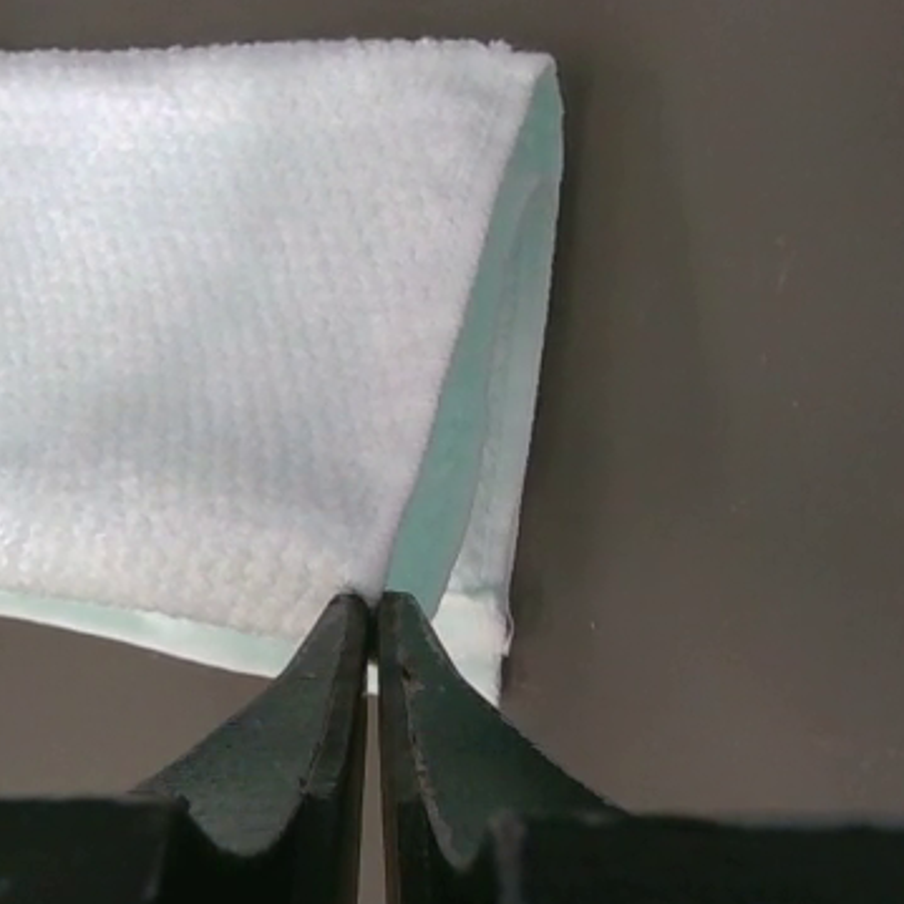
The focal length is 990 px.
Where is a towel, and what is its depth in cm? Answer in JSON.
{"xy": [137, 346], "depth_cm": 19.9}
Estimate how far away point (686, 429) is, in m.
0.20
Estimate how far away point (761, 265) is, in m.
0.20
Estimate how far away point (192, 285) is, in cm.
19.9
